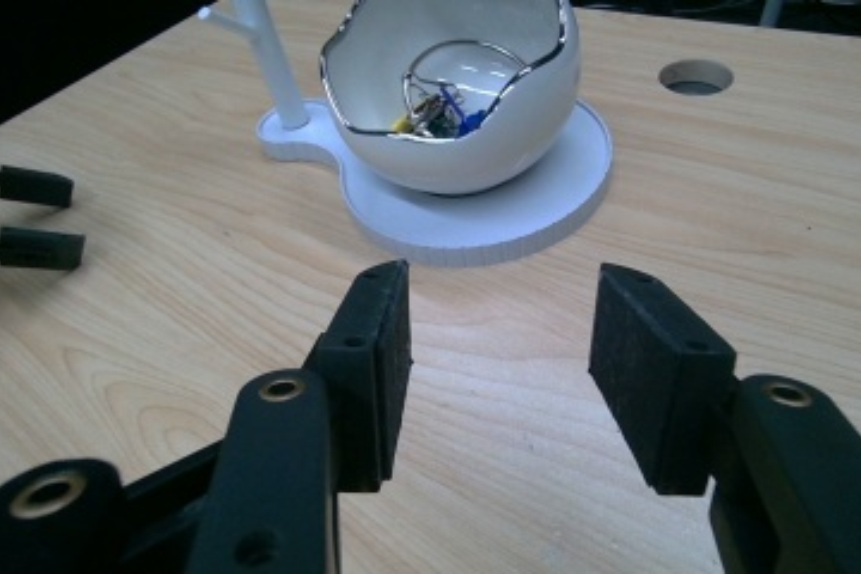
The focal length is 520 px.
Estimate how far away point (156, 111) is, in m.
0.456
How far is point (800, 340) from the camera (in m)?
0.227
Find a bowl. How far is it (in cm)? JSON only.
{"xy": [448, 72], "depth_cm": 31.7}
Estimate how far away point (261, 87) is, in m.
0.455
